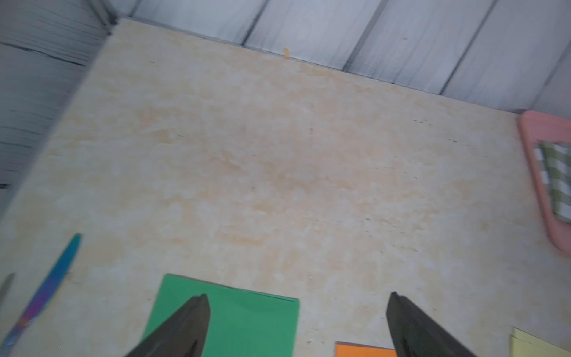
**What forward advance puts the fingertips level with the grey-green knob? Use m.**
grey-green knob not visible

**Point to the green papers, then give the depth in m.**
(x=247, y=325), 0.261 metres

